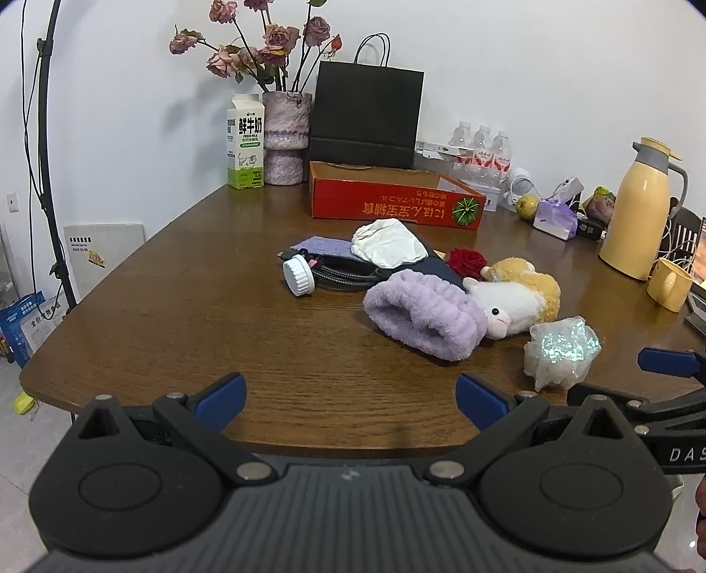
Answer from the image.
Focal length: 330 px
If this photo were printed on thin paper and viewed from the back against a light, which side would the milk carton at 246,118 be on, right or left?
right
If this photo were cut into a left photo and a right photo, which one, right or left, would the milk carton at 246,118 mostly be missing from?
right
